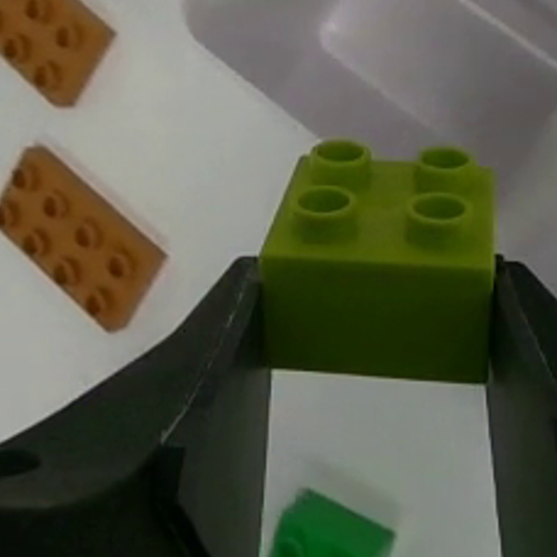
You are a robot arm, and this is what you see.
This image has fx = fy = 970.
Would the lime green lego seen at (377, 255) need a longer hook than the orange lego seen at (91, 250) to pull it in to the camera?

no

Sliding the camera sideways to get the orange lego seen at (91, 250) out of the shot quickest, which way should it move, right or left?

right

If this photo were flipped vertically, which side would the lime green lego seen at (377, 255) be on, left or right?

right

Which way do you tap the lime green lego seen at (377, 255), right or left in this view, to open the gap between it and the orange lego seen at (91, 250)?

right

